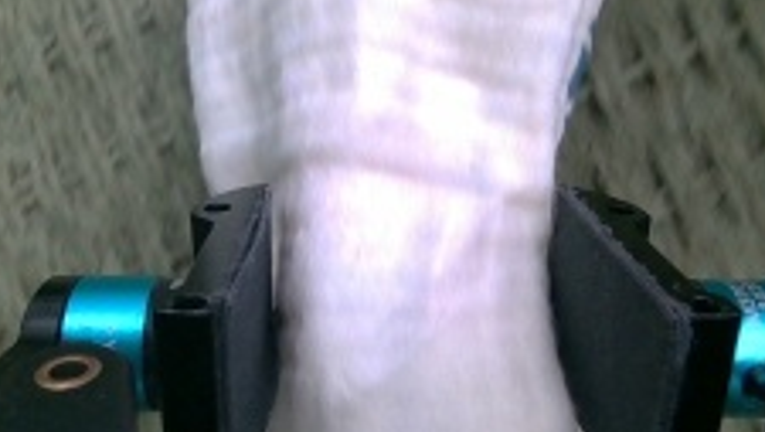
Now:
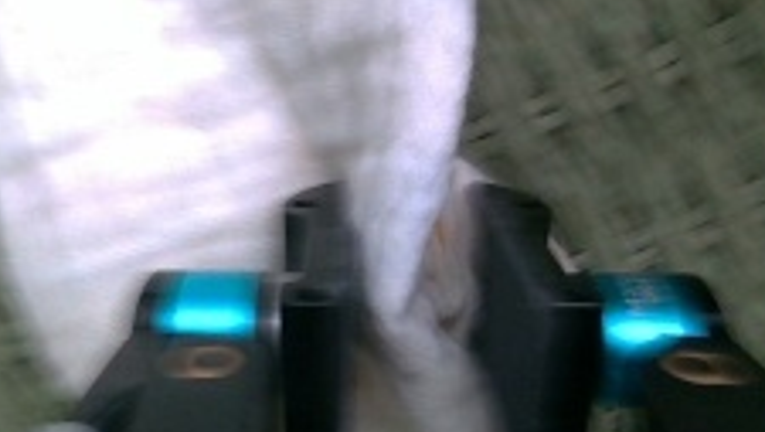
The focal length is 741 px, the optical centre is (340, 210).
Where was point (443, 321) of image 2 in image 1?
out of view
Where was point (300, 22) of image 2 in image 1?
hidden
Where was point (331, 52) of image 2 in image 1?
hidden
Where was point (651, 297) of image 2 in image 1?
on the gripper
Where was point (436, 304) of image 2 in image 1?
out of view
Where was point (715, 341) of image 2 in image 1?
on the gripper
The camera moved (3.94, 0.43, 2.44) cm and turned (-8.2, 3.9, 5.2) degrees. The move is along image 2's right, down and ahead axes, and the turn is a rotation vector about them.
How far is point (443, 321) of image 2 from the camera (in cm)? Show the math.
Same point in image 1: out of view, so can't triangulate
Estimated depth ≈ 10.0 cm
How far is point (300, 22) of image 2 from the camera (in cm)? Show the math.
Same point in image 1: hidden, so can't triangulate
Estimated depth ≈ 9.5 cm
